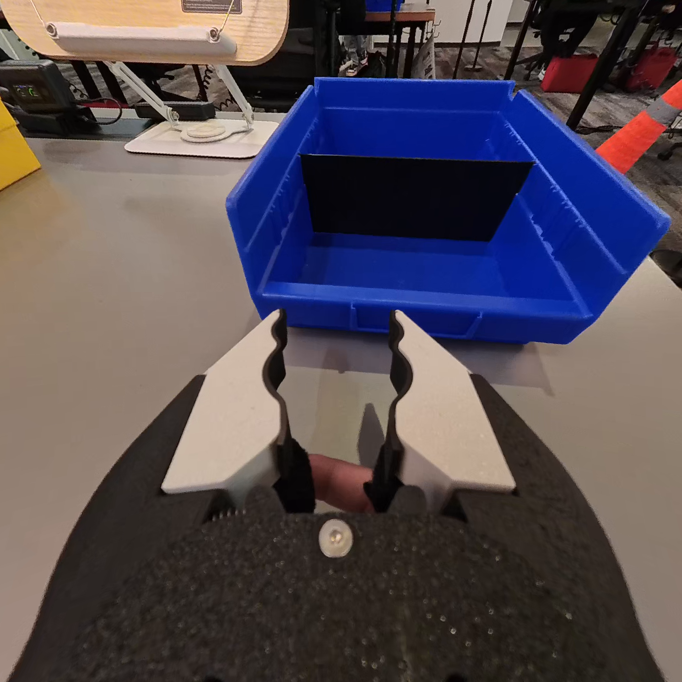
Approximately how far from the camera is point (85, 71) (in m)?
2.187

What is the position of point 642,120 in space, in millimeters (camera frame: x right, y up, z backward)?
(1323, 969, -1256)

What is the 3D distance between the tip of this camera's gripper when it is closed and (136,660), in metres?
0.131

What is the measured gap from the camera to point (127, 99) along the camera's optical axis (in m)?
2.507

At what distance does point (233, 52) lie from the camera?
0.333m

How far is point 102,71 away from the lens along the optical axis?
2139mm

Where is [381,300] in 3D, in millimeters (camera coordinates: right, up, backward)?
(25, 25, -174)

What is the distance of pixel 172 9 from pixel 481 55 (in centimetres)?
600.5

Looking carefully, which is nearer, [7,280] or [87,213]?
[7,280]

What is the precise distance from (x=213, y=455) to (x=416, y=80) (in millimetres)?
402

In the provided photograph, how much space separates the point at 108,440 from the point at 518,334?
264 mm

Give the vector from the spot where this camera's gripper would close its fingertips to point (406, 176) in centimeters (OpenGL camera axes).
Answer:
(5.8, 12.9, -9.9)

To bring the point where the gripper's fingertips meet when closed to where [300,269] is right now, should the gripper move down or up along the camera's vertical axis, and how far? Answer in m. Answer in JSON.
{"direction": "up", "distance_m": 0.051}

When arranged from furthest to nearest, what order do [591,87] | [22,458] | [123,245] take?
1. [591,87]
2. [123,245]
3. [22,458]

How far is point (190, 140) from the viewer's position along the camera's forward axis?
465mm

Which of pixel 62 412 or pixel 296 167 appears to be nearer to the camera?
pixel 62 412

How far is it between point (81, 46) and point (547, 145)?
517 mm

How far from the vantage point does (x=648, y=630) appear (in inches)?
4.82

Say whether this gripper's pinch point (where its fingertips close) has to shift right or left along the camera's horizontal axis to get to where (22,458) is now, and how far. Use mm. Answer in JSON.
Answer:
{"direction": "left", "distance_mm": 186}

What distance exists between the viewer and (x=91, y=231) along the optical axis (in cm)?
31.5

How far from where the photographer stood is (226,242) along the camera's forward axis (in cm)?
30.1

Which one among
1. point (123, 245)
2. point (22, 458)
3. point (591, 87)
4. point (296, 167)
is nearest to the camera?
point (22, 458)

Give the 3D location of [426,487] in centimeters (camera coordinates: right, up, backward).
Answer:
(2.0, -3.4, -6.6)

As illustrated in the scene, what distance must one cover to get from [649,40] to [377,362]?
513.2cm

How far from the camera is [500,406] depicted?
0.080 metres

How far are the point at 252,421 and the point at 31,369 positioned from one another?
0.238 meters

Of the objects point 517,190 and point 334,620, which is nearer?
point 334,620
